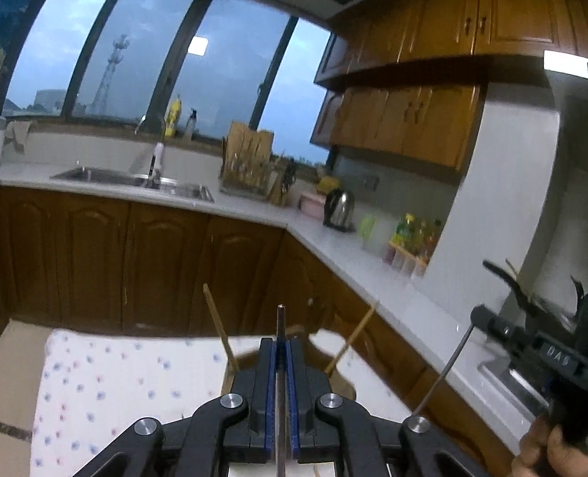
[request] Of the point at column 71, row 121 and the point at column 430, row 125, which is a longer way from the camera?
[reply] I'd go with the point at column 71, row 121.
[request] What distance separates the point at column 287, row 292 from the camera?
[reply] I'd say 1150 mm.
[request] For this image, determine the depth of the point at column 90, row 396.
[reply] The depth is 260 mm.
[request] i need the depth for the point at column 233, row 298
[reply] Around 1283 mm.
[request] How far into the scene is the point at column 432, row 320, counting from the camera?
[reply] About 663 mm from the camera.
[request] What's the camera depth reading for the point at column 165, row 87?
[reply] I'd say 1455 mm.
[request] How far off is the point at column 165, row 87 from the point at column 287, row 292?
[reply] Approximately 1451 mm.
